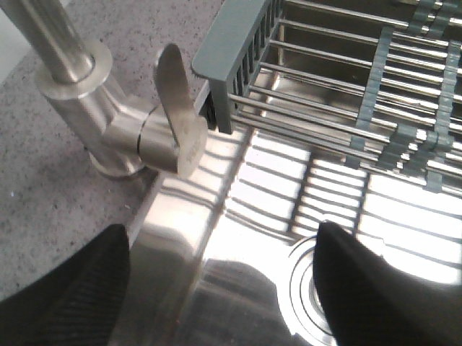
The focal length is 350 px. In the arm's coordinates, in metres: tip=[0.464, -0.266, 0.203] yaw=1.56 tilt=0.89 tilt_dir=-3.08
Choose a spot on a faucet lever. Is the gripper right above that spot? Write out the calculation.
Faucet lever: at (177, 120)
Where the gripper would land: (241, 322)
Offset right in the image ~ -0.027 m
Offset up in the image ~ 0.083 m
Image right, in the arm's axes = (cos(yaw), sin(yaw)) = (cos(1.56), sin(1.56)) = (0.011, 1.000)
Image up, in the arm's axes = (-sin(yaw), cos(yaw)) = (-1.000, 0.011)
Move = offset right * image right + offset up * image up = -0.027 * (0.011, 1.000) + 0.083 * (-1.000, 0.011) = (-0.083, -0.026) m
Target = tip + move = (0.464, -0.266) + (-0.083, -0.026) = (0.381, -0.292) m
Distance to move = sqrt((-0.083)**2 + (-0.026)**2) = 0.087 m
Lined up (within 0.02 m)? 0.087 >= 0.02, so no
